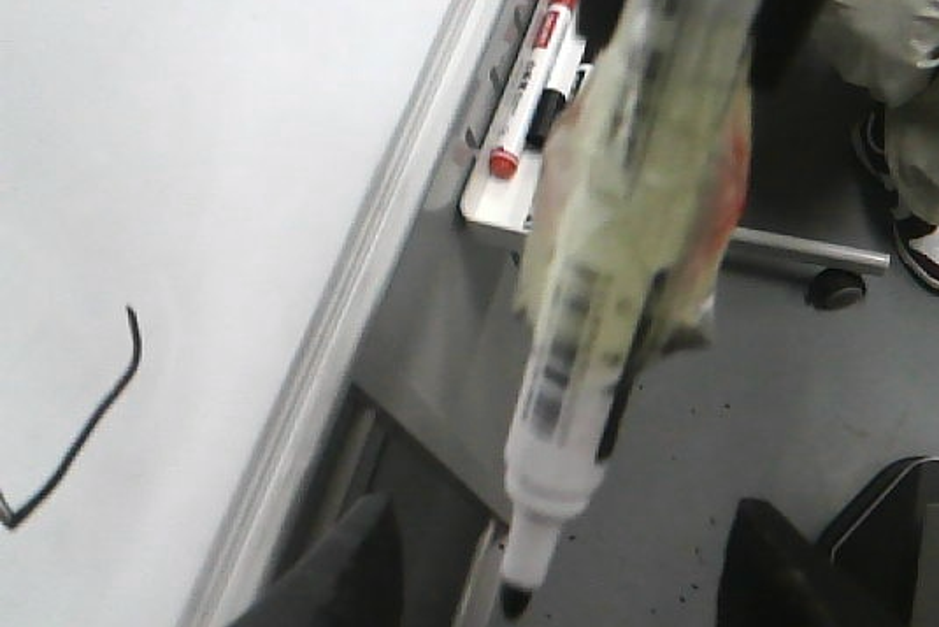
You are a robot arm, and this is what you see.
Quick one: is the whiteboard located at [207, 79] leftward of the tool tip? -> yes
